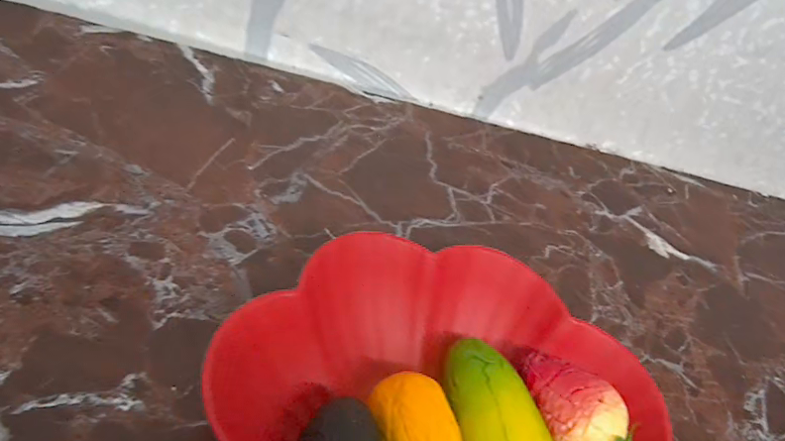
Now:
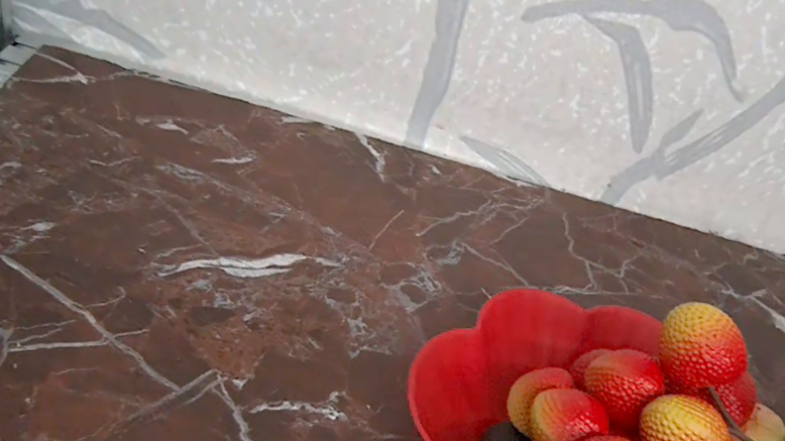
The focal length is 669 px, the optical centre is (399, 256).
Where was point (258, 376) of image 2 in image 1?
[26, 364]
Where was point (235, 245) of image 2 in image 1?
[5, 195]
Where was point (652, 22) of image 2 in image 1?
out of view
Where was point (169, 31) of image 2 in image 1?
out of view
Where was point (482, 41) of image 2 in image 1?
out of view
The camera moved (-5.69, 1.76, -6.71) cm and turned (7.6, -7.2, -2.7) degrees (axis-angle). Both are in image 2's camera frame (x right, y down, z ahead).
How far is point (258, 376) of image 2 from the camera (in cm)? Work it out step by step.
In image 1: (26, 364)
Lens distortion: small, but non-square pixels can throw off triangulation
Estimated depth ≈ 39.9 cm
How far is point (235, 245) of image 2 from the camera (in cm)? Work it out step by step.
In image 1: (5, 195)
Lens distortion: small
Without the rotation = (5, 195) rotated by (-7.6, 7.2, 2.7) degrees = (114, 270)
Shift in x = 114 - 235 = -121 px
Pixels from centre = 114 - 399 = -285 px
Depth = (focal length · move right - pixels from centre · move ahead) / shift = (669 · (-5.69) - (-285) · (-6.71)) / (-121) = (-3806.61 - 1912.35) / (-121) = -5718.96 / (-121) = 47.3 cm
